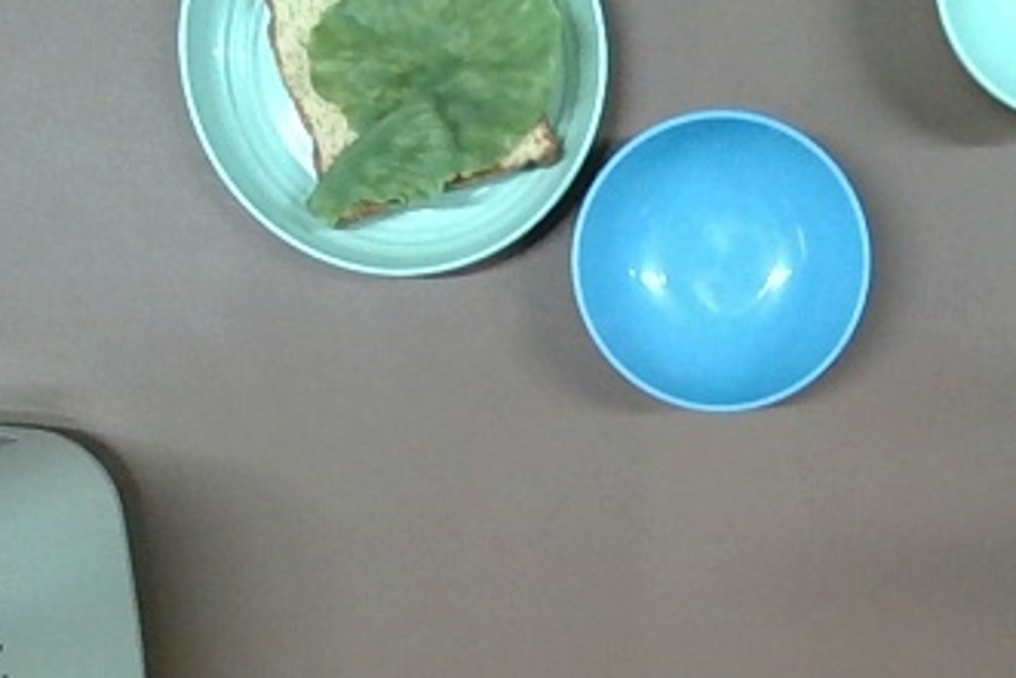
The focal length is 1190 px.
Operator: width of the blue bowl at pixel (x=719, y=237)?
Robot: 14 centimeters.
Operator: What's the range from the camera to the blue bowl at pixel (x=719, y=237)?
Robot: 58 centimeters.
